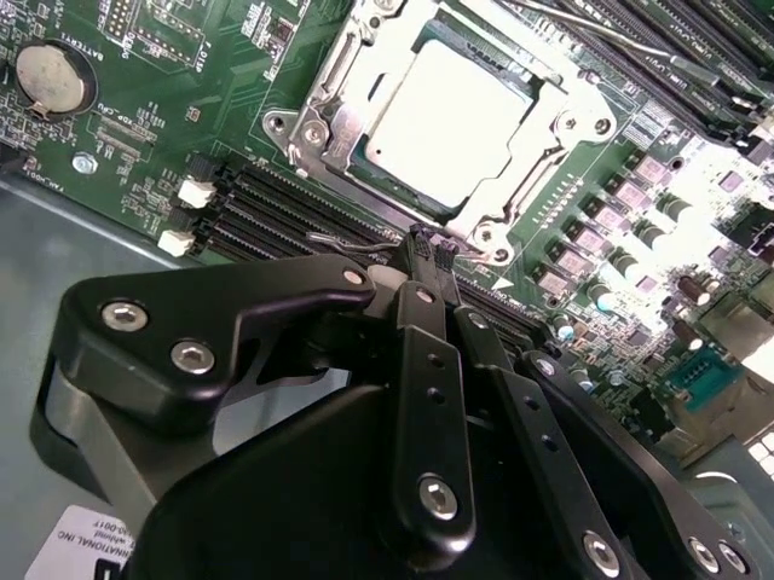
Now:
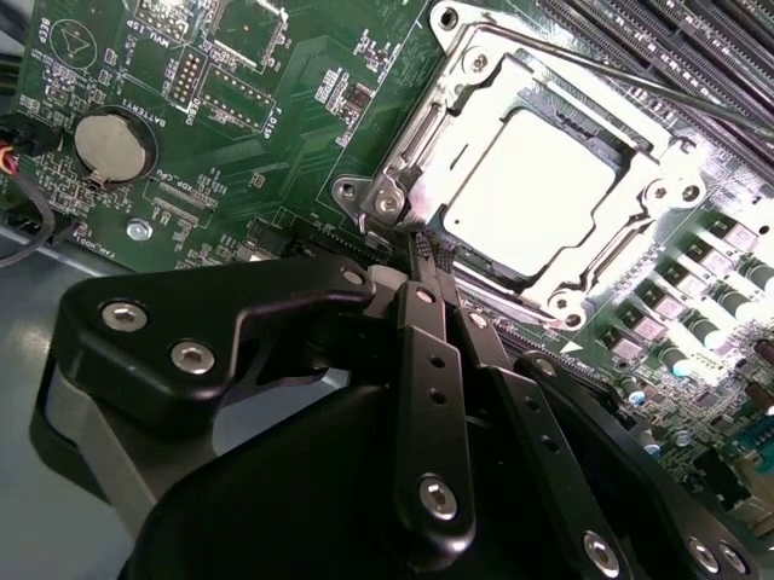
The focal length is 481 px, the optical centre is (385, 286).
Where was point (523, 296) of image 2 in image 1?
[448, 229]
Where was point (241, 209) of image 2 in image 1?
[179, 143]
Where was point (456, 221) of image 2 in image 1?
[378, 151]
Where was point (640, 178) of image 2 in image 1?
[550, 109]
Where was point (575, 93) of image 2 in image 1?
[483, 25]
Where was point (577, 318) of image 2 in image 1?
[505, 253]
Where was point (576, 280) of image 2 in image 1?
[500, 214]
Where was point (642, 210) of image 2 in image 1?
[557, 143]
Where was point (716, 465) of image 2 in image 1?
[648, 403]
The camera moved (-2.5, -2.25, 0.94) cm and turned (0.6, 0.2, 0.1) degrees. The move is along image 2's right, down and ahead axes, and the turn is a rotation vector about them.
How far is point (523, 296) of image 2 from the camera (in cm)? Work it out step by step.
In image 1: (448, 229)
Lens distortion: small
Without the rotation = (448, 229) rotated by (-0.6, -0.2, -0.1) degrees = (446, 234)
Parallax in x = 446 − 523 = -77 px
Pixels from centre = 446 − 385 = 61 px
Depth = (focal length × move right − pixels from centre × move ahead) ÷ parallax = (481 × (-2.5) − 61 × 0.94) ÷ (-77) = (-1202.5 − 57.34) ÷ (-77) = -1259.84 ÷ (-77) = 16.4 cm
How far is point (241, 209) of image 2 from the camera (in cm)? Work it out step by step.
In image 1: (179, 143)
Lens distortion: small
Without the rotation = (179, 143) rotated by (-0.6, -0.2, -0.1) degrees = (177, 149)
Parallax in x = 177 − 241 = -64 px
Pixels from centre = 177 − 385 = -208 px
Depth = (focal length × move right − pixels from centre × move ahead) ÷ parallax = (481 × (-2.5) − (-208) × 0.94) ÷ (-64) = (-1202.5 − (-195.52)) ÷ (-64) = -1006.98 ÷ (-64) = 15.7 cm
